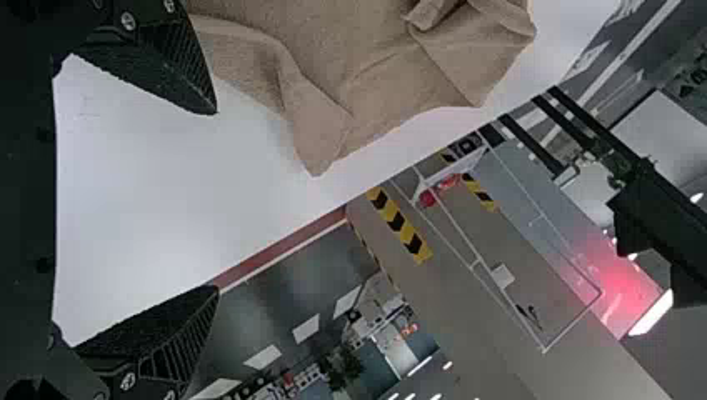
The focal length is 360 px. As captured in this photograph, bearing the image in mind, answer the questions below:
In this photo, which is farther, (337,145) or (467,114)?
(467,114)

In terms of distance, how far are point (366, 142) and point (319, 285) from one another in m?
4.54

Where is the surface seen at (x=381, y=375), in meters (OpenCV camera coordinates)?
(0.781, 6.285, 12.758)

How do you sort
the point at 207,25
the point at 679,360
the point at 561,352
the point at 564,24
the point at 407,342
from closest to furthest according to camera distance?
the point at 207,25
the point at 564,24
the point at 561,352
the point at 679,360
the point at 407,342

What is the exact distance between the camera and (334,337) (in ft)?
34.87

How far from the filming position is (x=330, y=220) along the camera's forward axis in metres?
3.19

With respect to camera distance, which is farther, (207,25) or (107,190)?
(107,190)

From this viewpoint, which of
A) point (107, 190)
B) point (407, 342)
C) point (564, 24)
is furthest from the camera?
point (407, 342)

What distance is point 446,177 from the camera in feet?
7.55

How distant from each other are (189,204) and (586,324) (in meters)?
2.53

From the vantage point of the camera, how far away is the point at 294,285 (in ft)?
13.65

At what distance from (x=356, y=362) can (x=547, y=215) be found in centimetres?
1222.1

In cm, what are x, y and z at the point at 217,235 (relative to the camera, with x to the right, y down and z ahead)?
(-19.9, 5.3, 50.8)

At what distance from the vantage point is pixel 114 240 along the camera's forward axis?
385 millimetres

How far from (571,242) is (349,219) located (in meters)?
1.70

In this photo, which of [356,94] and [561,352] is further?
[561,352]

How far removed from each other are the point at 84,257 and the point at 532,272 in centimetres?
247.2

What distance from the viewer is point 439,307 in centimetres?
245.1

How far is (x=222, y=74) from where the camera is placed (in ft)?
0.95

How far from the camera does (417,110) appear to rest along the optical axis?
559mm

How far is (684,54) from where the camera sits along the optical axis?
209.08 inches

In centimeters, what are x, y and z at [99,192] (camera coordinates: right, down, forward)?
(-23.3, -0.5, 32.2)

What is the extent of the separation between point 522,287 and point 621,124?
5.74 meters
